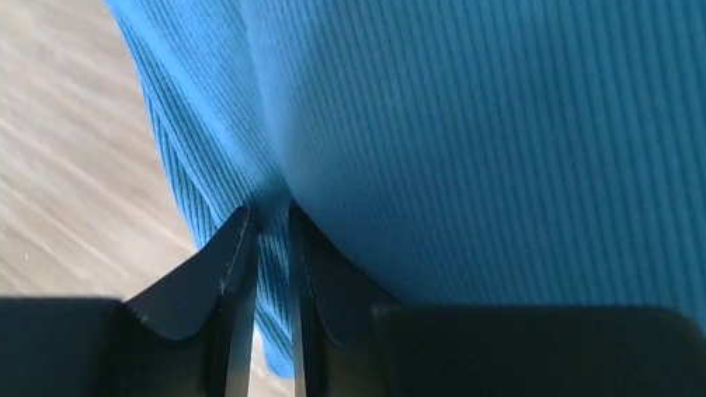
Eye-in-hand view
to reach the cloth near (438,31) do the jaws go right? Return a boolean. true
